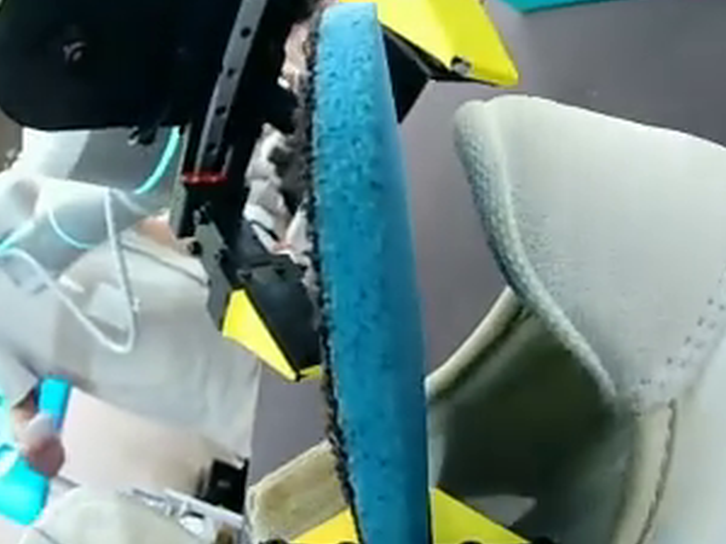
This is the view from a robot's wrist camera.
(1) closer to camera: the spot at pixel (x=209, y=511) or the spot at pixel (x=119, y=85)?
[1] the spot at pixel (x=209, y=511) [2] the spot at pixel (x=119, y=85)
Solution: 2
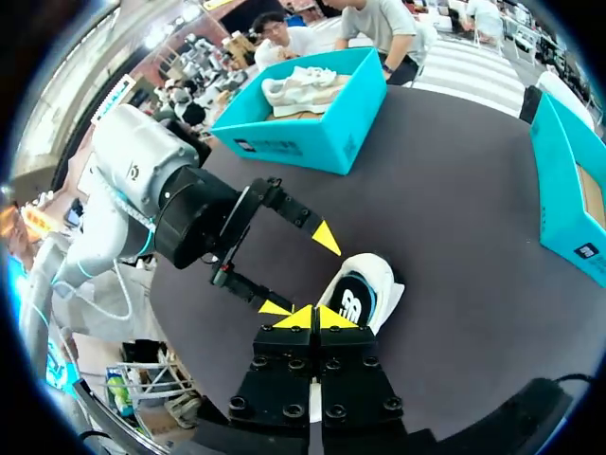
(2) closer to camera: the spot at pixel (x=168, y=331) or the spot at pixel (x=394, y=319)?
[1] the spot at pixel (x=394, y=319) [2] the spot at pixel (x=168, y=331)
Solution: 1
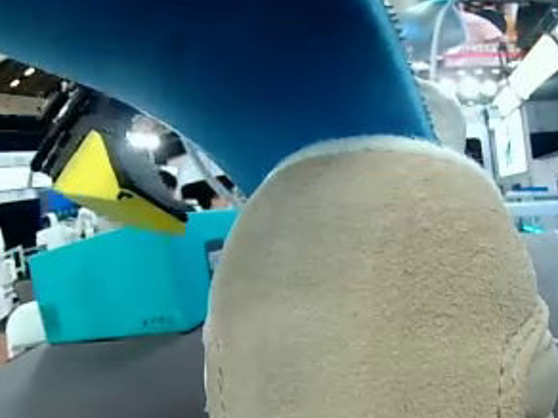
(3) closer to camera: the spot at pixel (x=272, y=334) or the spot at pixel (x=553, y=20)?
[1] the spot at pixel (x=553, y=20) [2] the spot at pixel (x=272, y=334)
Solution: 2
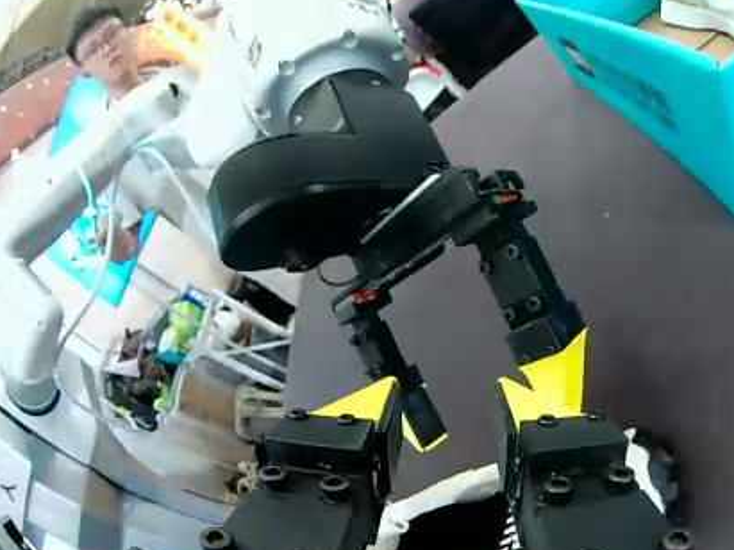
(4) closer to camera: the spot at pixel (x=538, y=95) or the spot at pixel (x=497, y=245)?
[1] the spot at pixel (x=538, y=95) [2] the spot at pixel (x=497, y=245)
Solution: 2
